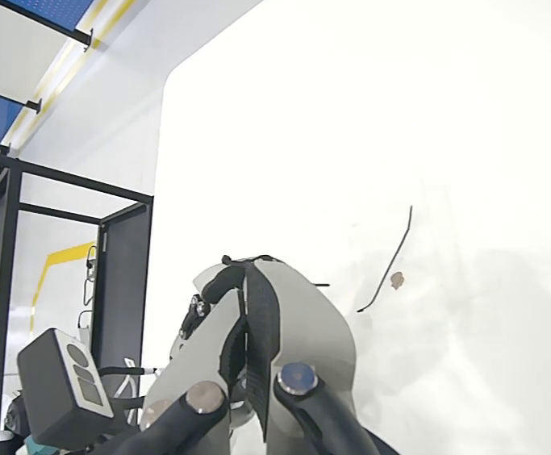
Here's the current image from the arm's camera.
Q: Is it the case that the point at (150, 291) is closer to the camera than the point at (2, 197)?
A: Yes.
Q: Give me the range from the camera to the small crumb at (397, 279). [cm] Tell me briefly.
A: Around 32.1 centimeters.
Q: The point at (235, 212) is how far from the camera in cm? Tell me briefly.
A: 49.2 centimeters, roughly.
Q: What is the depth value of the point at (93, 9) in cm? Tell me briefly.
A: Maybe 320.4 centimeters.
